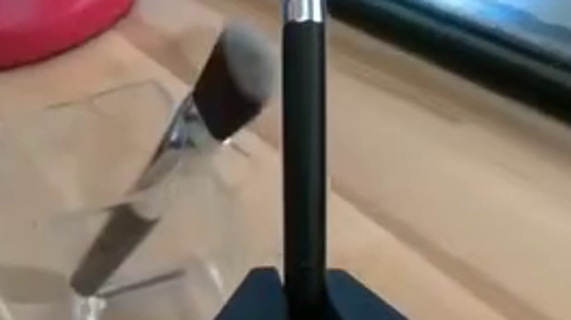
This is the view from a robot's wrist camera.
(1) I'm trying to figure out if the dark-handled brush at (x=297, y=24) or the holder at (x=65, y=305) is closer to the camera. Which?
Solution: the dark-handled brush
